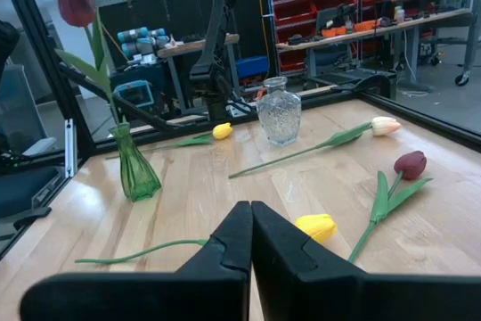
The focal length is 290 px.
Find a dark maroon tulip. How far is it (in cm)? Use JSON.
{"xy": [411, 163], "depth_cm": 38.6}
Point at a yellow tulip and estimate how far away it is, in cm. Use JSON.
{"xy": [317, 226], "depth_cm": 30.4}
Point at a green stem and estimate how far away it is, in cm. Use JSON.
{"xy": [103, 261], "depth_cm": 36.8}
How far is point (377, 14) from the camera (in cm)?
377.0
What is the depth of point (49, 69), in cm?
66.2
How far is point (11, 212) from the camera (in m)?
1.407
